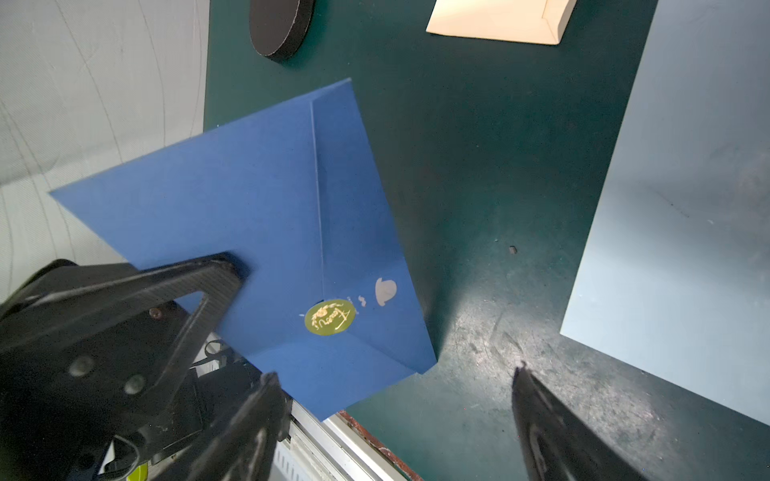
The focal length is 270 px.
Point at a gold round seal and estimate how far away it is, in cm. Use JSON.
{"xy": [329, 318], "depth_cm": 17.7}
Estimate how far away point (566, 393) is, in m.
0.185
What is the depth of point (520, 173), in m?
0.198
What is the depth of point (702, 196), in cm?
14.4
